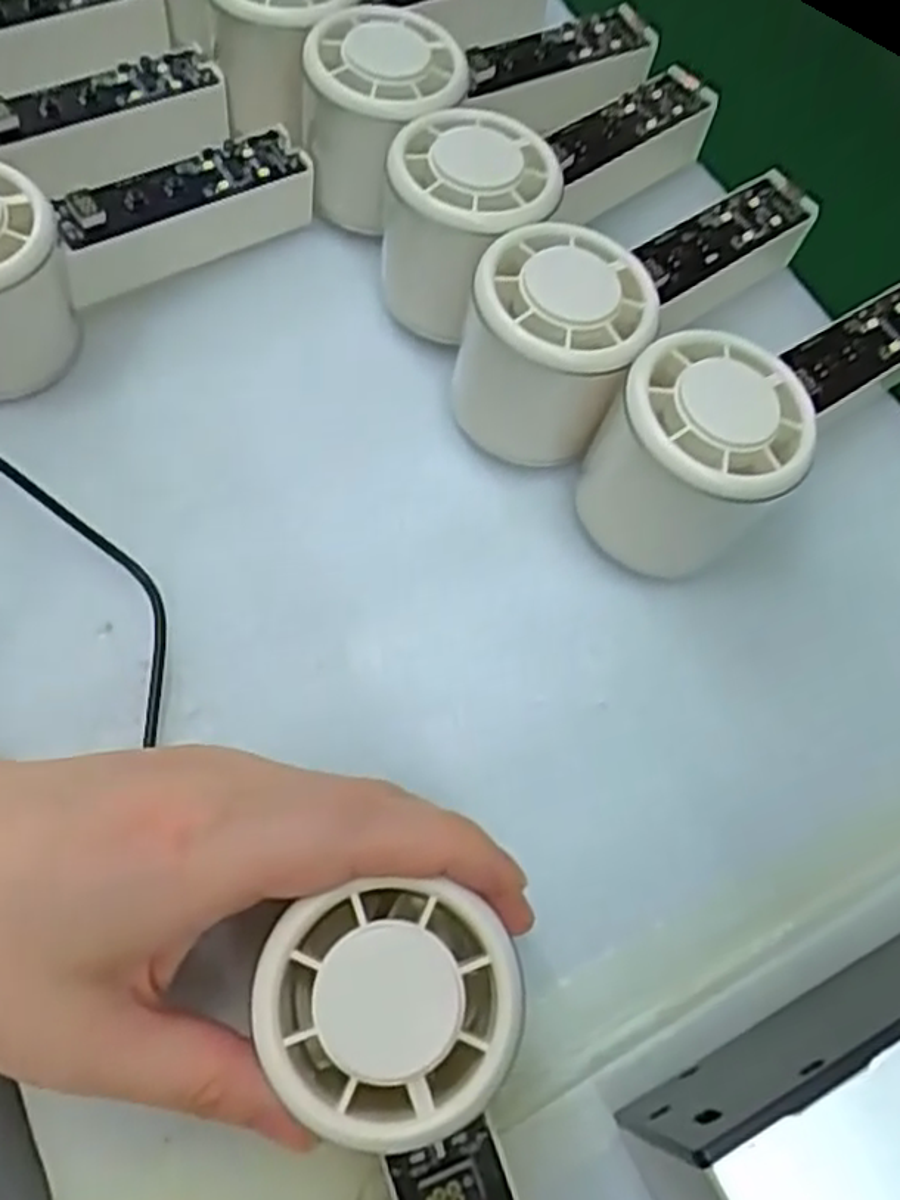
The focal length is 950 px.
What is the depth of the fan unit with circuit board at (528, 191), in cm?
35.7
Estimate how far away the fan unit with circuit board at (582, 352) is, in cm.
32.7
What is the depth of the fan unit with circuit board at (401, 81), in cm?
36.0
